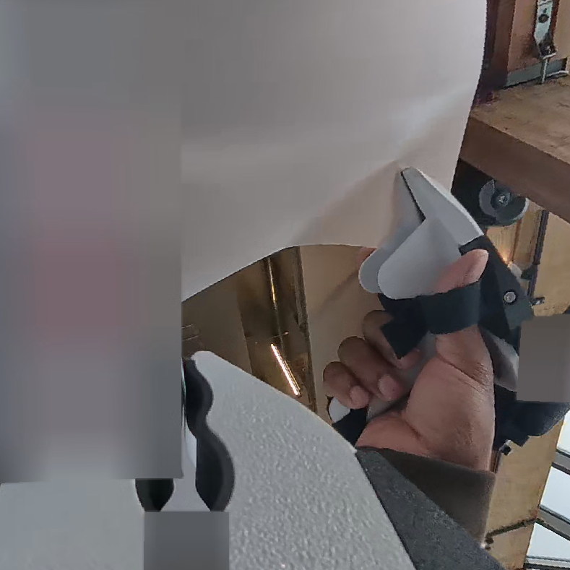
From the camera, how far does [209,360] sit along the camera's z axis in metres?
0.12

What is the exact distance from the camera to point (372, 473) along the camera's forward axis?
0.09 m

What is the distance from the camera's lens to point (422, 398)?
35.0 centimetres

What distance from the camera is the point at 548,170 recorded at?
269.7 cm
